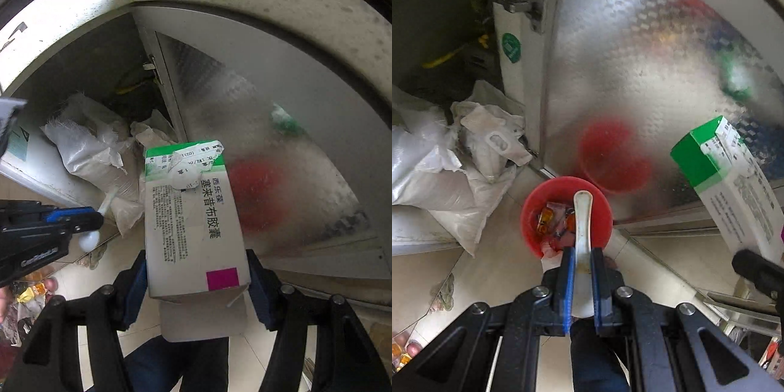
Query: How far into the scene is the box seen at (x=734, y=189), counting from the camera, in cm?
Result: 9.3
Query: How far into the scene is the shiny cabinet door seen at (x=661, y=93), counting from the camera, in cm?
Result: 17.1
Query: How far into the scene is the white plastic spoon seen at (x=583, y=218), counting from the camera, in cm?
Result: 13.3
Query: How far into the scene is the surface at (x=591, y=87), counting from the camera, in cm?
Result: 22.6
